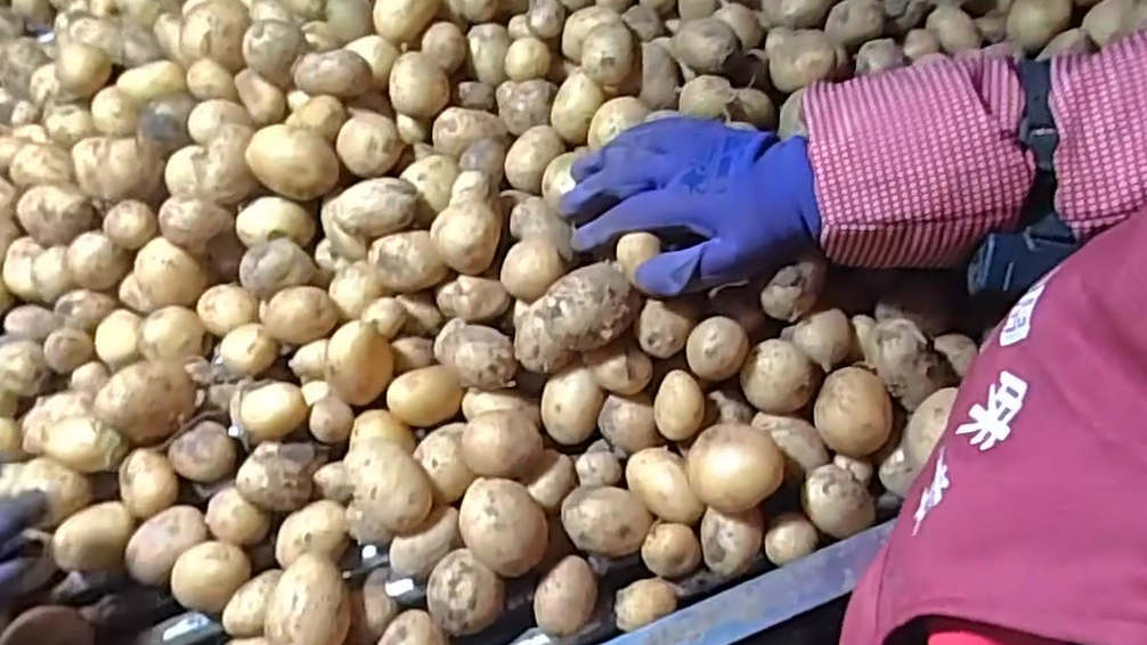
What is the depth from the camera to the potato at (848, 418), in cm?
48.4
